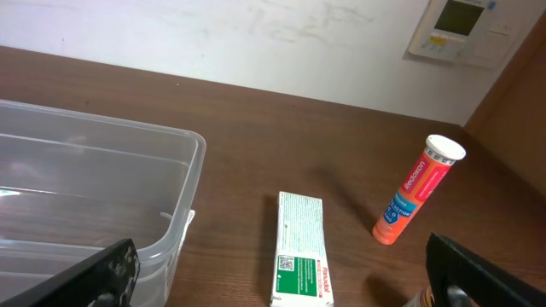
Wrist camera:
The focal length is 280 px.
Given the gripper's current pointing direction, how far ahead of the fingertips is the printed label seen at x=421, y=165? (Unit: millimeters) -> The forward distance from the fingertips along the approach axis to the printed label seen at x=421, y=165 is 164 mm.
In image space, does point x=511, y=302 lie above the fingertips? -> No.
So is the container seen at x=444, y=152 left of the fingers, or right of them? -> The container seen at x=444, y=152 is positioned to the gripper's right.
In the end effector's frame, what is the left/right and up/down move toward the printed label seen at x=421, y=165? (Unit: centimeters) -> Aligning the claw with the printed label seen at x=421, y=165 in the tool frame takes 14.4 cm to the right and 5.0 cm down.
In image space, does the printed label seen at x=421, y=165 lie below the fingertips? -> No.
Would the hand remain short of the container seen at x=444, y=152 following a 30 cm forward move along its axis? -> no
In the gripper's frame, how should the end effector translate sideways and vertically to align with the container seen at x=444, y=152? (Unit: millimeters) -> The sideways and vertical offset from the gripper's axis to the container seen at x=444, y=152 is 154 mm to the right and 30 mm down.
